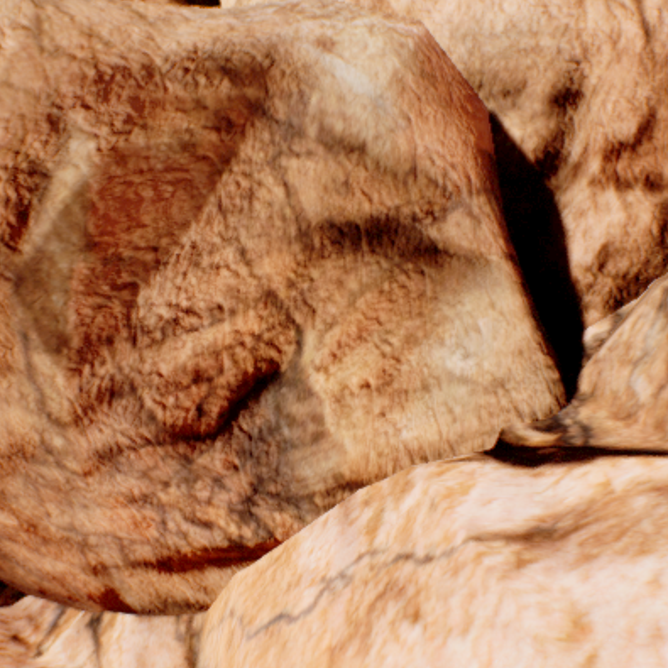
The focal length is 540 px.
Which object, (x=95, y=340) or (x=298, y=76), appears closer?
(x=95, y=340)

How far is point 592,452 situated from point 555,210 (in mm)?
3914

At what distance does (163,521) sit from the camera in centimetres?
533

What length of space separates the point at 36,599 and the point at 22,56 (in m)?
6.58

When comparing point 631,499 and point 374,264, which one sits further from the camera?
point 374,264

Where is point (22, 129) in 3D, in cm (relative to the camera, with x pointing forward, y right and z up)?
(475, -285, 187)

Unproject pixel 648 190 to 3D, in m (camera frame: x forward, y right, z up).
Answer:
(6.84, 3.81, 1.76)

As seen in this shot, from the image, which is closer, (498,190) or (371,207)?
(371,207)

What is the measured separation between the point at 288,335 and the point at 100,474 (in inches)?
89.5

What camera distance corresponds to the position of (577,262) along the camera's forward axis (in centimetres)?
704

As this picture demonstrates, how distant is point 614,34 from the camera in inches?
277

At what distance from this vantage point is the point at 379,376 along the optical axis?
5.44 m

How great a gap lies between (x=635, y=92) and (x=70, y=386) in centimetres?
740

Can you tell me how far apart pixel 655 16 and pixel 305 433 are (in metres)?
6.87

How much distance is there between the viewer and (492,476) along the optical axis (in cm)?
437

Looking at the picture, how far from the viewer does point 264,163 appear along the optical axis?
5656 mm

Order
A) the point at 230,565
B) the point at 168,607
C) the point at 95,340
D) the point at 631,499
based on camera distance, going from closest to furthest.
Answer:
the point at 631,499 → the point at 95,340 → the point at 230,565 → the point at 168,607

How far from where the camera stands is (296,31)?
18.2ft

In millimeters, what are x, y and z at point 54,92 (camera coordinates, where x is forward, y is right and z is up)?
(4867, -2611, 2255)

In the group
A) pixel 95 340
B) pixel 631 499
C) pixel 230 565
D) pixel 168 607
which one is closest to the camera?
pixel 631 499

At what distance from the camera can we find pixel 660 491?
3.08 m

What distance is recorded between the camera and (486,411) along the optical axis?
544cm

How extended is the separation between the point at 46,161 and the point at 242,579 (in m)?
4.41
